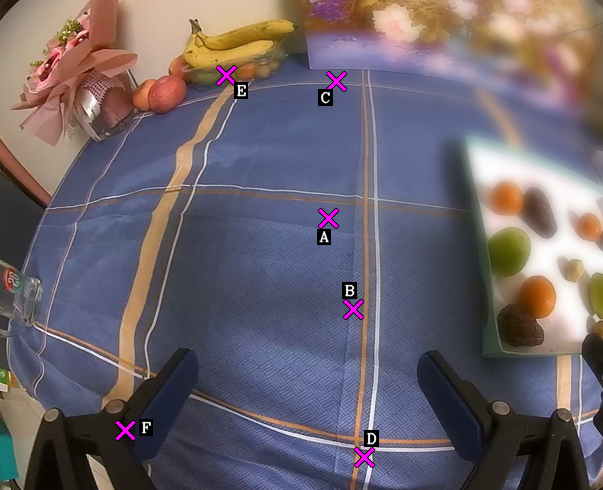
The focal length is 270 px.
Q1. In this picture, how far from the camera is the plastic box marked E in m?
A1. I'd say 0.401 metres.

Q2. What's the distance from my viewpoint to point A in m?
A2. Somewhere near 0.240 metres.

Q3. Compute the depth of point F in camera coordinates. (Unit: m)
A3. It's 0.047 metres away.

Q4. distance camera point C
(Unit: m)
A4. Approximately 0.355 metres.

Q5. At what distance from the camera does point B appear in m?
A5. Maybe 0.198 metres.

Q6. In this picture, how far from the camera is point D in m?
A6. Point D sits about 0.139 metres away.

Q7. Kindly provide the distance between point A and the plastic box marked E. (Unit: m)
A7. I'd say 0.369 metres.

